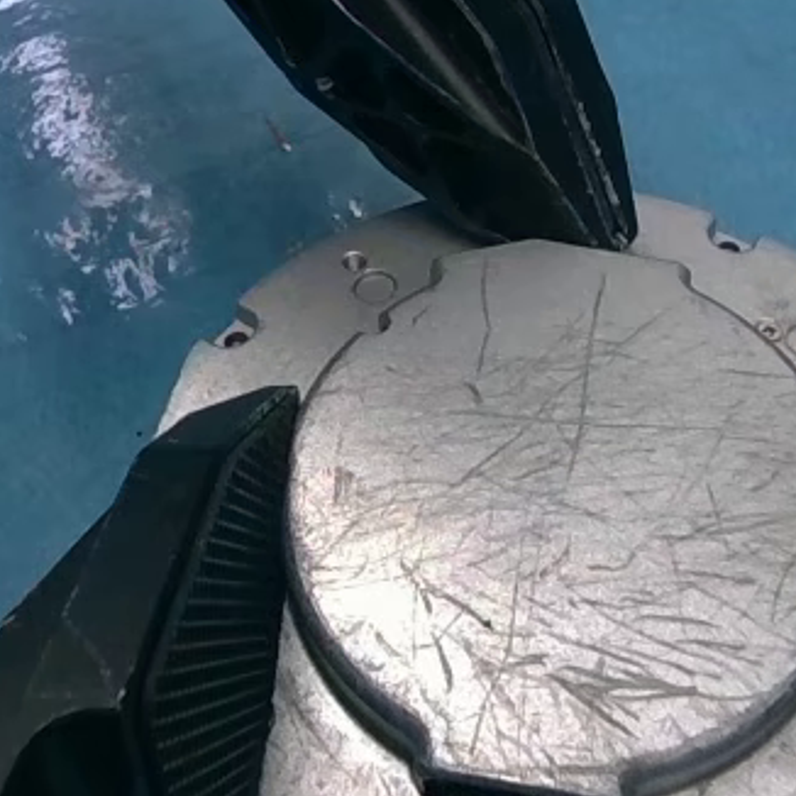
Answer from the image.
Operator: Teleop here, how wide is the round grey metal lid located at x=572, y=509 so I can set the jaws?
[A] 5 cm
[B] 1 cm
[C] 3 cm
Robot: [A]
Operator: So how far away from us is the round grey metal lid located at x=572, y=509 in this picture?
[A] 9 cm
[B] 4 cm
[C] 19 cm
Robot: [A]
